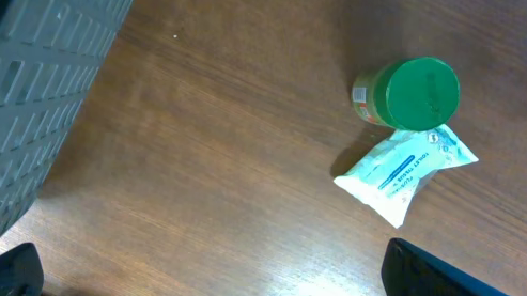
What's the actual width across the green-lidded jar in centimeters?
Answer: 6.2 cm.
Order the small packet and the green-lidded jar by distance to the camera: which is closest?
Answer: The green-lidded jar.
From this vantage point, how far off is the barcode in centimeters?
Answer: 36.0 cm.
